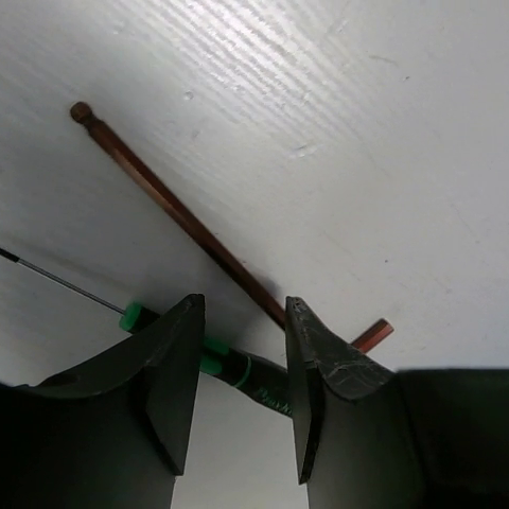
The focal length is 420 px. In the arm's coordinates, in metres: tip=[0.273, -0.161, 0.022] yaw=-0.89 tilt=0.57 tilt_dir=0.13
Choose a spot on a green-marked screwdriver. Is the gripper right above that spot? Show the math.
Green-marked screwdriver: at (258, 376)
Spot straight below the gripper: (236, 293)
Offset right in the picture ≈ 0.005 m
Offset up in the picture ≈ -0.029 m
Picture right, in the arm's axes = (cos(yaw), sin(yaw)) = (cos(-0.89), sin(-0.89)) = (0.629, -0.777)
Picture up, in the arm's axes = (-sin(yaw), cos(yaw)) = (0.777, 0.629)
Move = offset right · picture right + offset up · picture up = 0.005 · (0.629, -0.777) + (-0.029) · (0.777, 0.629) = (-0.019, -0.022) m
Goal = tip + move = (0.273, -0.161) + (-0.019, -0.022) = (0.254, -0.183) m
Distance to move = √((-0.019)² + (-0.022)²) = 0.029 m
Lined up (within 0.02 m)? 0.029 ≥ 0.02, so no
